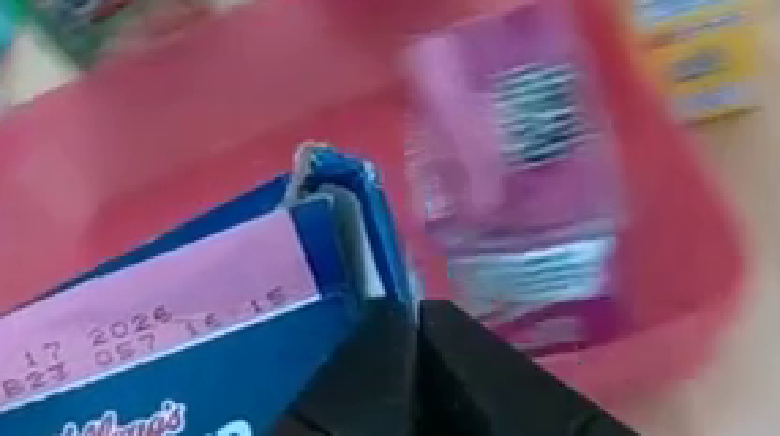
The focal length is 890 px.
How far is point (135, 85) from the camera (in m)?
0.38
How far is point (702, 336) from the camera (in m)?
0.24
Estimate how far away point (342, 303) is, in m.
0.11
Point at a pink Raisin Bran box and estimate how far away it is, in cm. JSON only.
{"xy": [514, 167], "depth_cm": 21.1}
